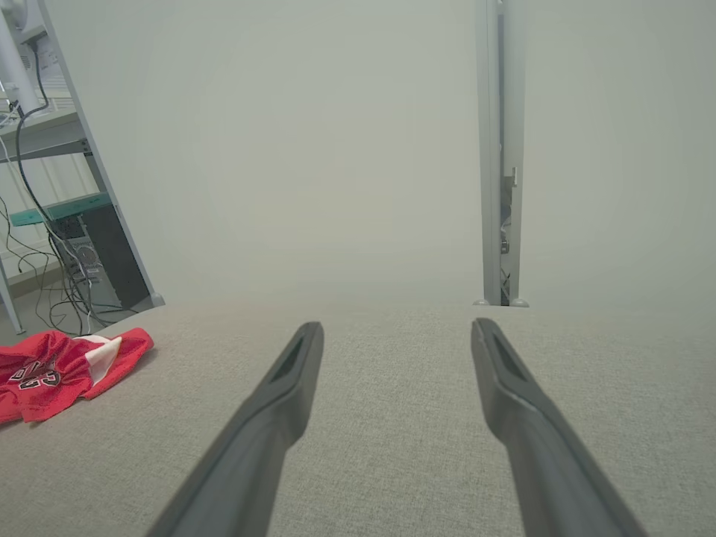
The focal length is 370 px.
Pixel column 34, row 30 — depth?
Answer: approx. 975 millimeters
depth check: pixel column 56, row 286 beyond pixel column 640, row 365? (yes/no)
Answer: yes
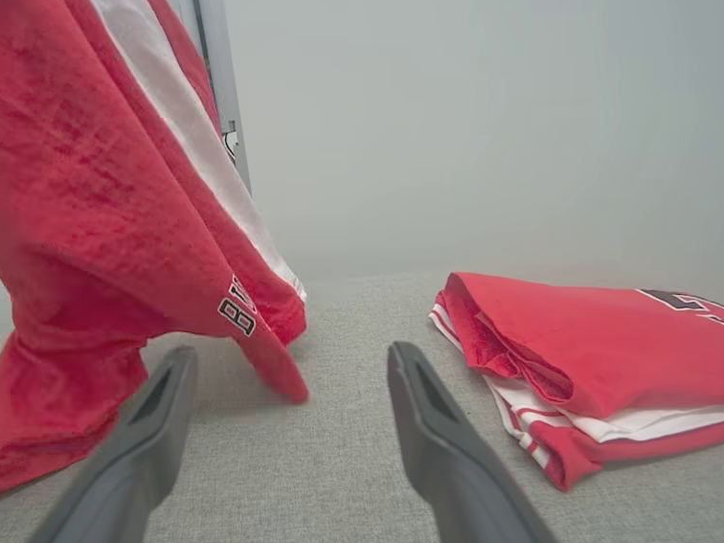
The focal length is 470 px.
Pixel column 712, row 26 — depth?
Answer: approx. 705 millimeters
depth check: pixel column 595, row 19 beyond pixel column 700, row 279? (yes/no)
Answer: no
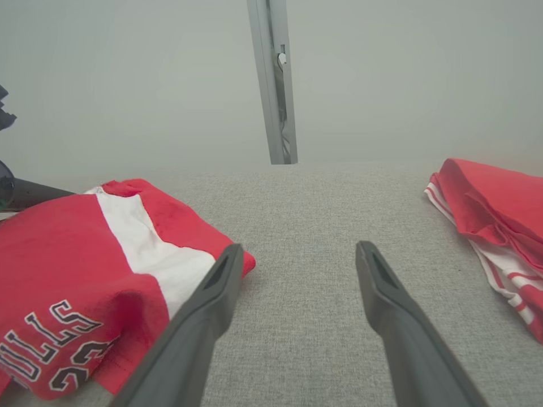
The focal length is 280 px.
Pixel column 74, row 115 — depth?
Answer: approx. 734 millimeters
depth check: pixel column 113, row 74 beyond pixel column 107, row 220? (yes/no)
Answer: yes
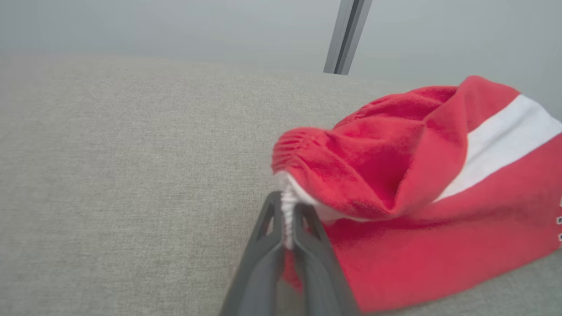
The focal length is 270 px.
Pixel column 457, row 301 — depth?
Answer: approx. 143 millimeters
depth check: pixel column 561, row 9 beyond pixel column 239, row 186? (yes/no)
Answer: yes
